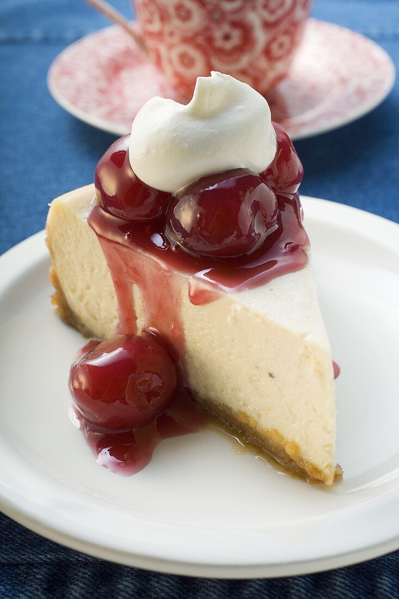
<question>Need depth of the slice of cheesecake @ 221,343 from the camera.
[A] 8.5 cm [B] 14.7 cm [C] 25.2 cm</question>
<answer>[C] 25.2 cm</answer>
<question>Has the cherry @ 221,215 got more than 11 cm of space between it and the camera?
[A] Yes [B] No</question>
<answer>[A] Yes</answer>
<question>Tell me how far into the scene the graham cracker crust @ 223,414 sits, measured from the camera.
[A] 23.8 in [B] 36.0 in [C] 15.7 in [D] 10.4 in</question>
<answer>[D] 10.4 in</answer>
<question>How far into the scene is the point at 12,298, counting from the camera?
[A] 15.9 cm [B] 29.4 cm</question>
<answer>[B] 29.4 cm</answer>
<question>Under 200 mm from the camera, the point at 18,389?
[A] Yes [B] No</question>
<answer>[B] No</answer>
